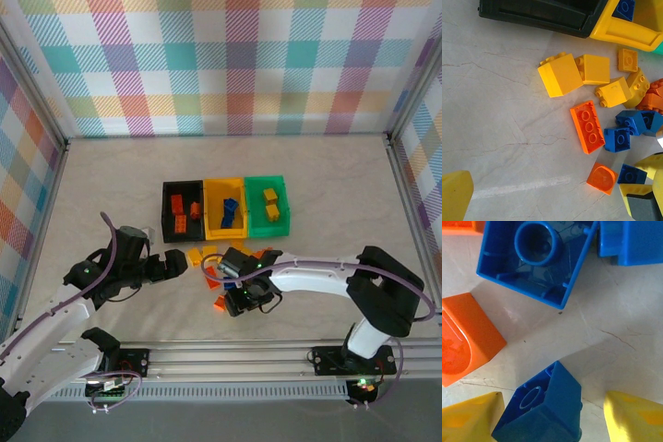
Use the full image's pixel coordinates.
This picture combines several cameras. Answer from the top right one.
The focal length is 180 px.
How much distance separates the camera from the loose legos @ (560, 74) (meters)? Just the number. 0.192
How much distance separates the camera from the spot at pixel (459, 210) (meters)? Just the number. 0.084
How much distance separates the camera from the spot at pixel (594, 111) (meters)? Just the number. 0.237
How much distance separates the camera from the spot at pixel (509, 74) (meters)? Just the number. 0.200
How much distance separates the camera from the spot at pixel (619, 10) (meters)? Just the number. 0.241
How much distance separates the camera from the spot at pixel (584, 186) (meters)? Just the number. 0.245
